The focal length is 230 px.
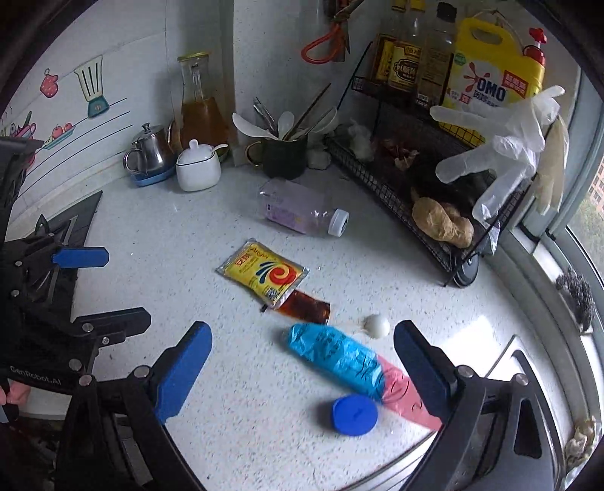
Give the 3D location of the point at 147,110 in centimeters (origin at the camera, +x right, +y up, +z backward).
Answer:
(-37.1, 34.5, -36.2)

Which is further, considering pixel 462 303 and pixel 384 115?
pixel 384 115

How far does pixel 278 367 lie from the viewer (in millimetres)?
213

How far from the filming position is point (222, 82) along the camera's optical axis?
348mm

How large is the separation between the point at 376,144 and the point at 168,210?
1.328 feet

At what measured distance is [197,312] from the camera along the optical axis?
0.243 meters

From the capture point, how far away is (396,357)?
0.224 meters

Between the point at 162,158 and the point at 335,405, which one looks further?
the point at 162,158

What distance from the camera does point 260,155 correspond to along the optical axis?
16.46 inches

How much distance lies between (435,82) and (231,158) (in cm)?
44.7

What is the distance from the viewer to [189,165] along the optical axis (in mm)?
340

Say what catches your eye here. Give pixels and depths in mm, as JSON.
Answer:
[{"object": "blue wrapper", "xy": [336, 355], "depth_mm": 206}, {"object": "blue cap", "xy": [355, 414], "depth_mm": 169}, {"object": "lollipop", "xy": [378, 325], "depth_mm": 241}, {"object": "pink wrapper", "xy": [402, 393], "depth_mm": 175}]

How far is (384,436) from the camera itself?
6.53 inches

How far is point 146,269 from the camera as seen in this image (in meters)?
0.274

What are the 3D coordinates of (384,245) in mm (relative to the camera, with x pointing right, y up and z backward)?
(122, 17, -331)

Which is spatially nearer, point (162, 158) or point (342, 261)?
point (342, 261)

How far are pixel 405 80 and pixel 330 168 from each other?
251mm
